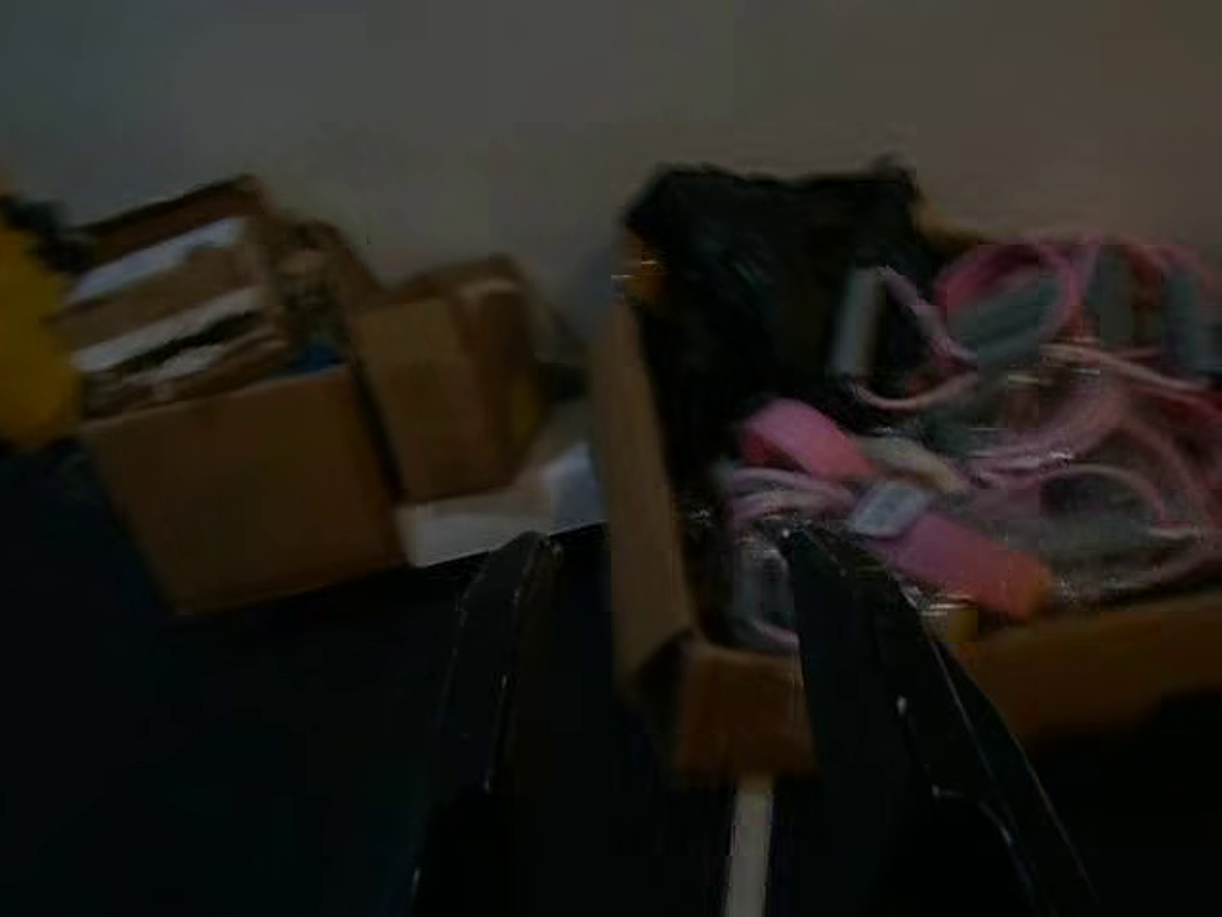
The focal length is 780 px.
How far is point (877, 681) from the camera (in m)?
0.076
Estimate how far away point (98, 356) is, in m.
0.717
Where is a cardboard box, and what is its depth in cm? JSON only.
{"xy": [443, 344], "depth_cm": 74.7}
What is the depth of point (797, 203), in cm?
68.8
